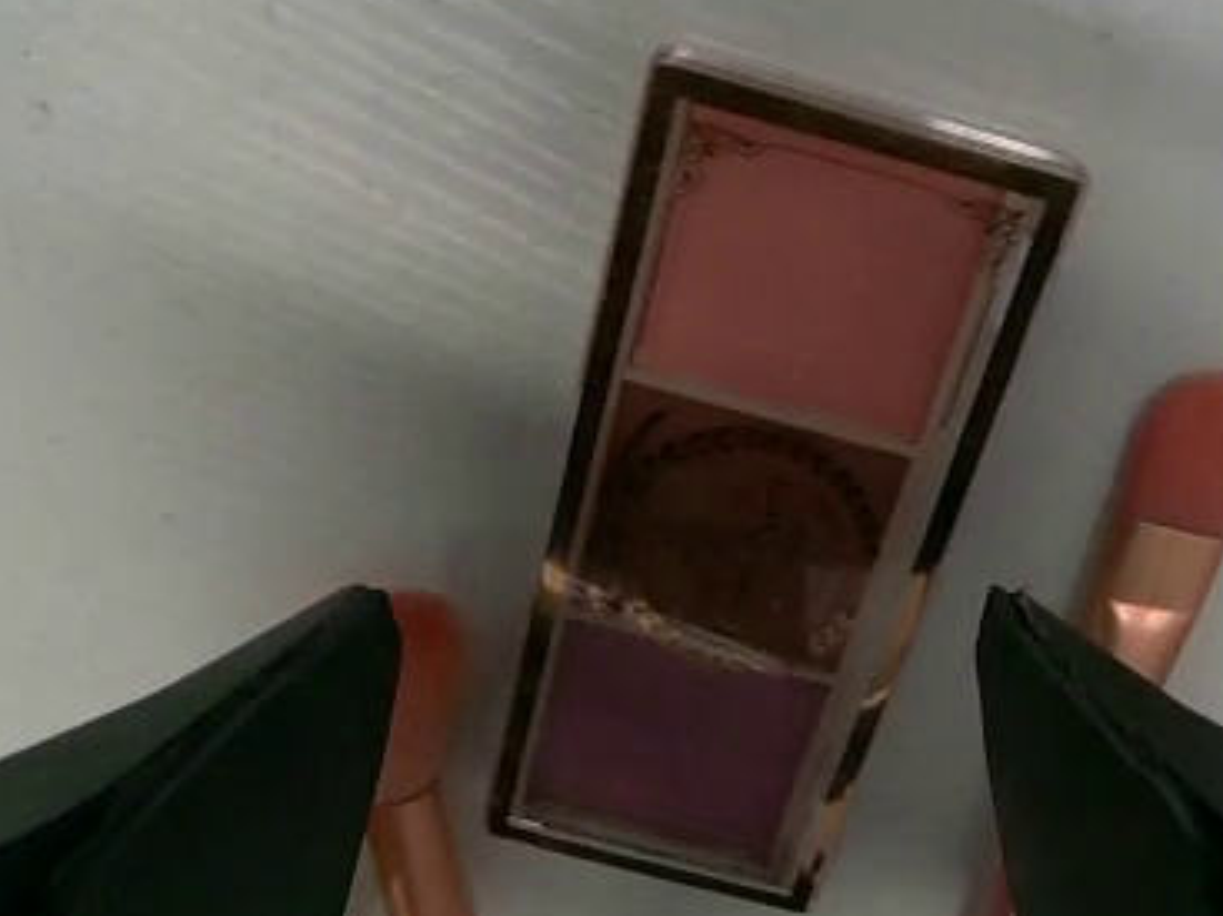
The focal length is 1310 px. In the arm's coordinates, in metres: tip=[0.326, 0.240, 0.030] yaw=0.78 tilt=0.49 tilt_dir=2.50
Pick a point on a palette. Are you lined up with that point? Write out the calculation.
Palette: pixel (831, 261)
Spot straight below the gripper: (695, 582)
Gap right in the picture ~ 0.015 m
Gap up in the picture ~ 0.041 m
Picture right, in the arm's axes = (cos(yaw), sin(yaw)) = (cos(0.78), sin(0.78)) = (0.711, 0.703)
Picture up, in the arm's axes = (-sin(yaw), cos(yaw)) = (-0.703, 0.711)
Move = gap right * picture right + gap up * picture up = 0.015 * (0.711, 0.703) + 0.041 * (-0.703, 0.711) = (-0.018, 0.040) m
New position = tip + move = (0.326, 0.240) + (-0.018, 0.040) = (0.308, 0.280) m
Distance to move = sqrt((-0.018)**2 + 0.040**2) = 0.044 m
Lined up (within 0.02 m)? 0.044 >= 0.02, so no
